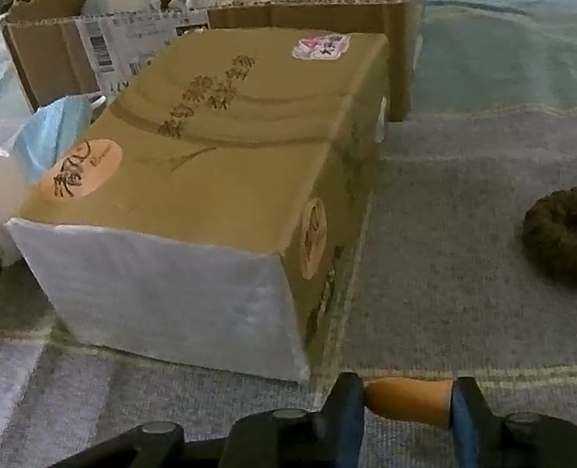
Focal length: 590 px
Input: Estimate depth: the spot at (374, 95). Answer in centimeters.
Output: 22.3 cm
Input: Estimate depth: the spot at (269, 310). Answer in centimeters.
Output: 16.2 cm
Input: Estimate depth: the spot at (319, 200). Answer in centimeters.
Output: 17.1 cm
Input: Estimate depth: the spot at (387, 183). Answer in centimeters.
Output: 24.5 cm
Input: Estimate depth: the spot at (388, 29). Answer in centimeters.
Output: 24.7 cm
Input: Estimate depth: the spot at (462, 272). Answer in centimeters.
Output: 20.4 cm
